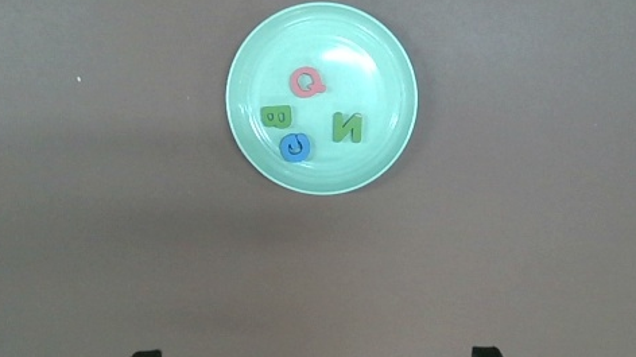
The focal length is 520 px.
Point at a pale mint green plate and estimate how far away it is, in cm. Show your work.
Position in the image: (371, 57)
Edges: (225, 99), (418, 99)
Span in the image = 418 - 225 = 193 px
Real span ≈ 20.0 cm
Distance from the camera = focal length * real span / span in the image = 520 * 20.0 / 193 = 53.9 cm
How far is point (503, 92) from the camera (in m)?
0.556
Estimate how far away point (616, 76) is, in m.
0.551
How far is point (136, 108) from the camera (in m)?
0.565
